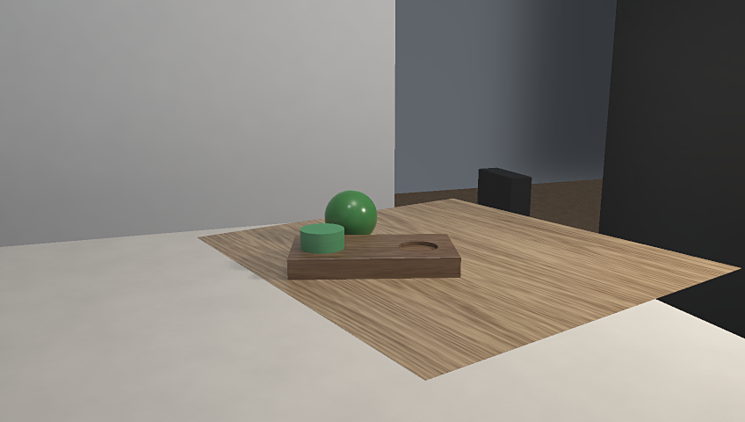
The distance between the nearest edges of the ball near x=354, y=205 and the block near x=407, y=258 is 0.016 meters.
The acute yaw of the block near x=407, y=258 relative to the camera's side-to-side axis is 2°.
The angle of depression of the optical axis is 13°.
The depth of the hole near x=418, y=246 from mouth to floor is 0.005 meters.
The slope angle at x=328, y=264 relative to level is 90°.
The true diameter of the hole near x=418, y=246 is 0.044 meters.
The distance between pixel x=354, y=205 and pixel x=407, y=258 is 0.134 meters.
